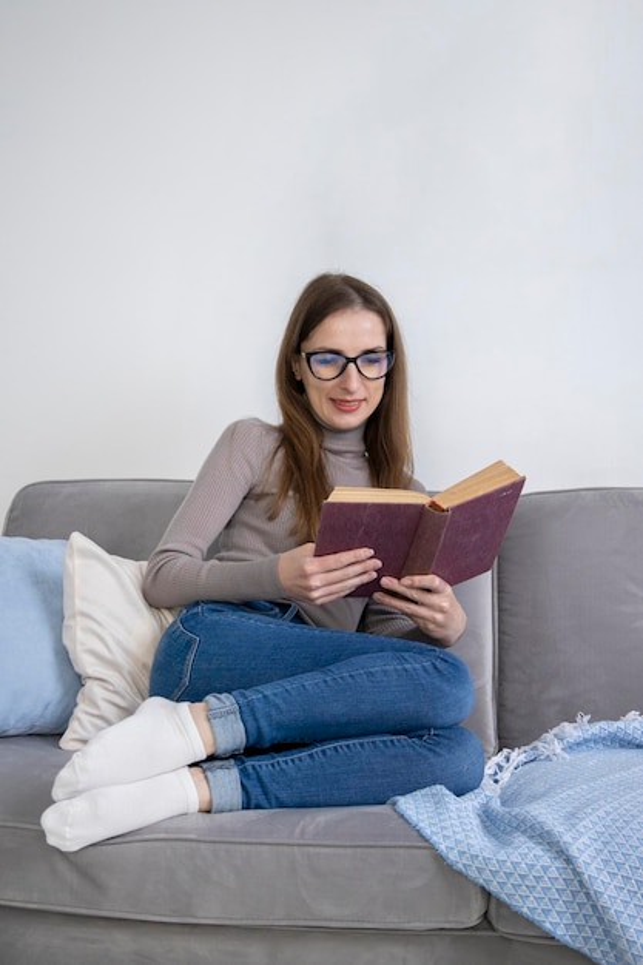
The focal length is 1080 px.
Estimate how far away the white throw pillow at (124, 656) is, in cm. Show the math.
Edge pixels: (79, 533), (75, 751)
Real size ≈ 38.6 cm
Size in pixels = √((79 − 75)² + (751 − 533)²) = 218 px
Distance = focal length × real size / size in pixels = 1080 × 38.6 / 218 = 191.2 cm
